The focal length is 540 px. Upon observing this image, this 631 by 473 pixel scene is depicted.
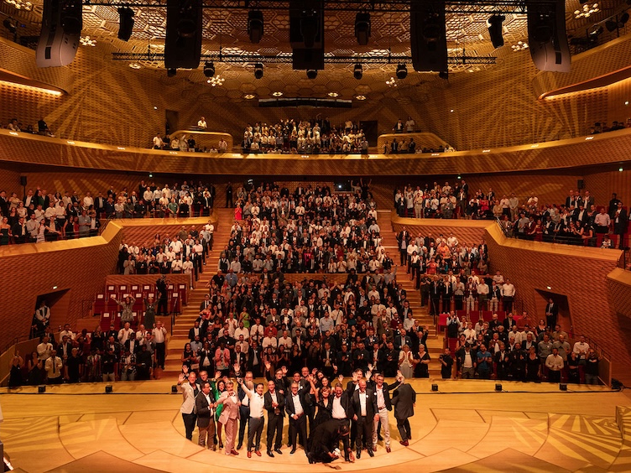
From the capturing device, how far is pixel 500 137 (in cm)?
2209

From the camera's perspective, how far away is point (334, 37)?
61.5 ft

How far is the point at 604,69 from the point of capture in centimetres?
1657

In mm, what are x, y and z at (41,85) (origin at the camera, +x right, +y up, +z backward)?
(-9440, 5192, -18854)

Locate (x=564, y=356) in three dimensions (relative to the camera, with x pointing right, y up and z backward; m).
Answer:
(5.50, -2.64, -11.97)

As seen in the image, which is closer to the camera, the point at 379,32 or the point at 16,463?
the point at 16,463

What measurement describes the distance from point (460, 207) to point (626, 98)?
6280 mm

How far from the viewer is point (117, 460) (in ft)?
25.4

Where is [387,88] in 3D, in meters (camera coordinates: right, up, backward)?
(3.41, 7.04, -25.86)

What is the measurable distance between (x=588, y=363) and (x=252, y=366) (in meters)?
7.40

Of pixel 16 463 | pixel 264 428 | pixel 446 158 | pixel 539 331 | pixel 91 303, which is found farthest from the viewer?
pixel 446 158

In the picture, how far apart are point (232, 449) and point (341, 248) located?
940cm

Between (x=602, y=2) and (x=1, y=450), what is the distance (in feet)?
63.5

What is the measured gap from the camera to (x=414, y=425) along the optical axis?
962cm

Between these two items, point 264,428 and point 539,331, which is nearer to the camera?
point 264,428

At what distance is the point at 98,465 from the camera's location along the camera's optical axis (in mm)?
7493

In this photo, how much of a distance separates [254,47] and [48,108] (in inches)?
307

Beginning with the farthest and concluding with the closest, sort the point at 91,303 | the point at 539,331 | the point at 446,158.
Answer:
the point at 446,158
the point at 91,303
the point at 539,331

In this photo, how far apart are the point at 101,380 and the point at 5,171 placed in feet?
30.8

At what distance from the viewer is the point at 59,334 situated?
13.4m

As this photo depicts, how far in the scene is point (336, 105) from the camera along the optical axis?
2737 cm

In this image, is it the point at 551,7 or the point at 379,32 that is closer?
the point at 551,7

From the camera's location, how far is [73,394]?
1123 centimetres
